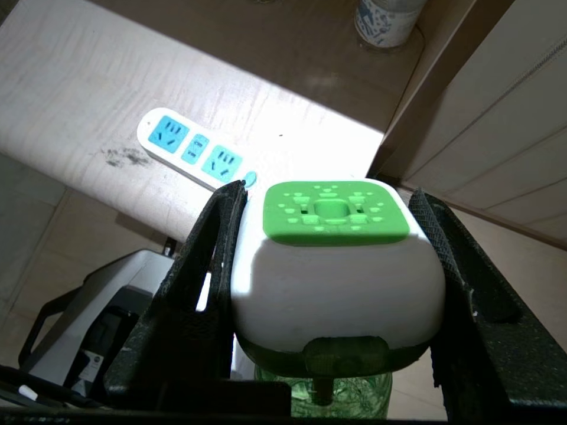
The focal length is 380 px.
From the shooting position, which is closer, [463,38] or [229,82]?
[463,38]

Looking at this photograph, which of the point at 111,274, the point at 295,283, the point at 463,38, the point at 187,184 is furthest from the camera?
the point at 111,274

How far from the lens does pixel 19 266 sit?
1.151 metres

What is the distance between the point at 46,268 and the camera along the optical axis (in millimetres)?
1144

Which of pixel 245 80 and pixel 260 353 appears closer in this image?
pixel 260 353

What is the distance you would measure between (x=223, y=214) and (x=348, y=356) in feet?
0.160

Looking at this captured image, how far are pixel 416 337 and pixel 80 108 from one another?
0.494 meters

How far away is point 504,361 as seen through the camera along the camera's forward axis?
0.065m

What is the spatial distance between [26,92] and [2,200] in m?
0.925

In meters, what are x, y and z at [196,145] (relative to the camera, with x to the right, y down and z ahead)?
(-0.093, -0.072, 0.414)

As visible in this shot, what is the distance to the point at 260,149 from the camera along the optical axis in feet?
1.427

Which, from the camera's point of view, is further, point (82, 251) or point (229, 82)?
point (82, 251)

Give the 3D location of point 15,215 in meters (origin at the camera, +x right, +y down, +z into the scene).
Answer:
(-0.823, 0.009, 1.189)

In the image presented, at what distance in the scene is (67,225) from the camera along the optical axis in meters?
1.167

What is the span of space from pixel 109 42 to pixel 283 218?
19.63 inches

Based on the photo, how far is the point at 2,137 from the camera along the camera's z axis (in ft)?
1.522

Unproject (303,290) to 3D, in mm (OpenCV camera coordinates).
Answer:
(4, 15, 76)

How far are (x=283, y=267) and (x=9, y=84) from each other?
0.549m

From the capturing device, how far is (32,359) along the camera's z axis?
2.880 ft

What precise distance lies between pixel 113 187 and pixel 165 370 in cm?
41.2

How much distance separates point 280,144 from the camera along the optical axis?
1.428 feet

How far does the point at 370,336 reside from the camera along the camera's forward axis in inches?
3.00

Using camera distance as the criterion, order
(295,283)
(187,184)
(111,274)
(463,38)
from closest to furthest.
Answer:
(295,283) → (463,38) → (187,184) → (111,274)
